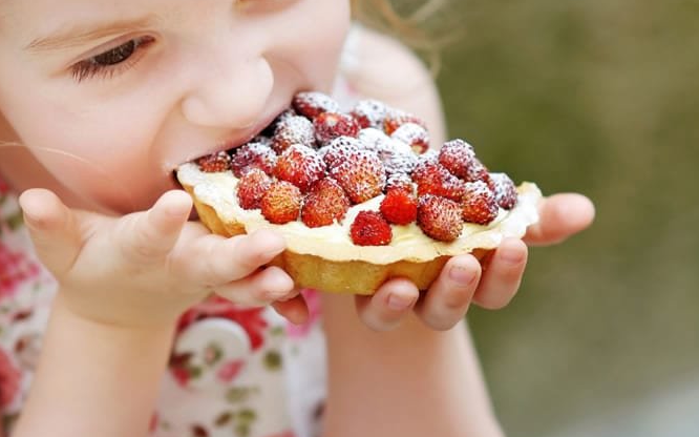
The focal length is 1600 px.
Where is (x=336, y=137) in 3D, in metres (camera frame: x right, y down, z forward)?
(-0.01, -0.06, 1.24)

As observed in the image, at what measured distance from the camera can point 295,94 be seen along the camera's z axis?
126 centimetres

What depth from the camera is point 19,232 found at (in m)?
1.47

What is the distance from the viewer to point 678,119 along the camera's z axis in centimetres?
276

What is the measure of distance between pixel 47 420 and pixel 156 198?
0.19 meters

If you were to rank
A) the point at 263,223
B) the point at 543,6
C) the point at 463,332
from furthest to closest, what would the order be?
the point at 543,6 > the point at 463,332 > the point at 263,223

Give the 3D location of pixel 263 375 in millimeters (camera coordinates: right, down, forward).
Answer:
(-77, 143, 1481)

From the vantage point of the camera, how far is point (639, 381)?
295 cm

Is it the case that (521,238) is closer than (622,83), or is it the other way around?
(521,238)

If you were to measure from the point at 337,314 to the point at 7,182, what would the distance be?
0.34 meters

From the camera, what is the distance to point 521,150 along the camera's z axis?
2.61 m

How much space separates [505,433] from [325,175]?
173 centimetres

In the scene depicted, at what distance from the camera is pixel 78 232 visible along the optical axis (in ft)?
3.98

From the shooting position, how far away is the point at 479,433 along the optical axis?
138 cm

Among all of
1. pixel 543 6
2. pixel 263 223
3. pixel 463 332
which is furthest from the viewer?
pixel 543 6

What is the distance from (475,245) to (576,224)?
92mm

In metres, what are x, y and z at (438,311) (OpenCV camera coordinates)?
(0.07, 0.07, 1.17)

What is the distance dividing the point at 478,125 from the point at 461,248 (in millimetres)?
1414

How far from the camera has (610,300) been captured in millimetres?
2848

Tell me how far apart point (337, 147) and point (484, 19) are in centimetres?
134

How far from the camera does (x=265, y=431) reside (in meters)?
1.49

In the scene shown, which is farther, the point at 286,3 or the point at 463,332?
the point at 463,332

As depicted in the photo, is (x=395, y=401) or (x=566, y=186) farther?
(x=566, y=186)
